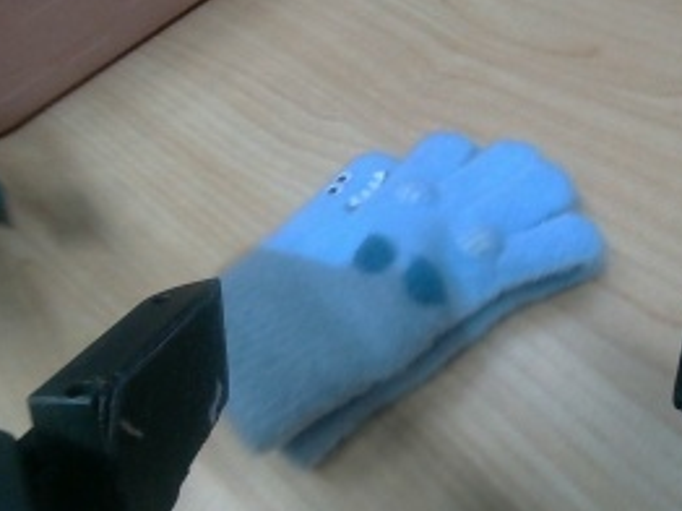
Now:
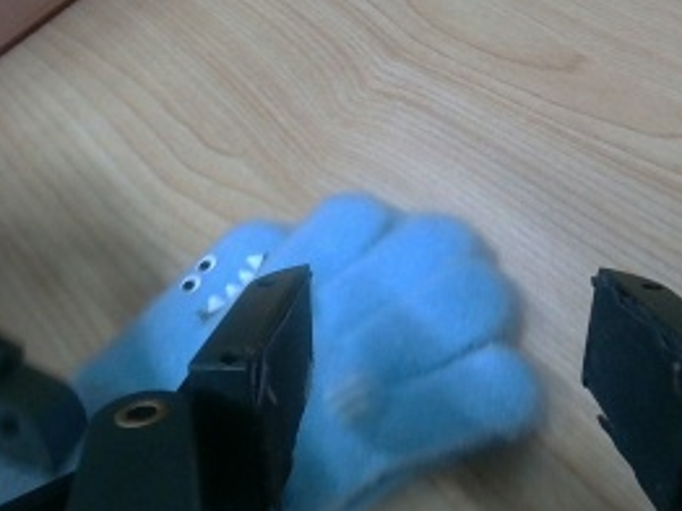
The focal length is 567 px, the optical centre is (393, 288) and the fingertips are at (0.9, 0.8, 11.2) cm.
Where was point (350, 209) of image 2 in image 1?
[445, 142]
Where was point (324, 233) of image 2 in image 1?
[429, 156]
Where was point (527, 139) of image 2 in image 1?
[564, 101]
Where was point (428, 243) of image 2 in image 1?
[510, 159]
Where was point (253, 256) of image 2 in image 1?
[378, 172]
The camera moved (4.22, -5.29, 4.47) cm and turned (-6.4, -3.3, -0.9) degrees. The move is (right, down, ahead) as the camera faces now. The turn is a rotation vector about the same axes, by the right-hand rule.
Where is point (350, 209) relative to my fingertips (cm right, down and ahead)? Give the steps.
In image 1: (445, 142)
Lens distortion: small
Without the rotation = (445, 142) rotated by (6.4, 3.3, 0.9) degrees = (484, 72)
Parallax in y = 72 - 209 = -137 px
Pixels from centre = 72 - 288 = -216 px
Depth = (focal length * move down - pixels from centre * move ahead) / parallax = (567 * (-5.29) - (-216) * 4.47) / (-137) = (-2999.43 - (-965.52)) / (-137) = -2033.91 / (-137) = 14.8 cm
Right of the camera = (x - centre x) * depth / focal length = (350 - 393) * 14.8 / 567 = -1.1 cm
Down from the camera = (y - centre y) * depth / focal length = (209 - 288) * 14.8 / 567 = -2.1 cm
From the fingertips = (right, down, depth) - fingertips = (-1.1, -2.1, 14.8) - (0.9, 0.8, 11.2) = (-2.0, -2.9, 3.6) cm
Between the fingers? no
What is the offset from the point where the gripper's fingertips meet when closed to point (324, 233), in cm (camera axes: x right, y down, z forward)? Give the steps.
In image 1: (429, 156)
Lens distortion: small
Without the rotation = (429, 156) rotated by (6.4, 3.3, 0.9) degrees = (466, 87)
Parallax in y = 87 - 233 = -146 px
Pixels from centre = 87 - 288 = -201 px
Depth = (focal length * move down - pixels from centre * move ahead) / parallax = (567 * (-5.29) - (-201) * 4.47) / (-146) = (-2999.43 - (-898.47)) / (-146) = -2100.96 / (-146) = 14.4 cm
Right of the camera = (x - centre x) * depth / focal length = (324 - 393) * 14.4 / 567 = -1.8 cm
Down from the camera = (y - centre y) * depth / focal length = (233 - 288) * 14.4 / 567 = -1.4 cm
From the fingertips = (right, down, depth) - fingertips = (-1.8, -1.4, 14.4) - (0.9, 0.8, 11.2) = (-2.7, -2.2, 3.2) cm
Between the fingers? no
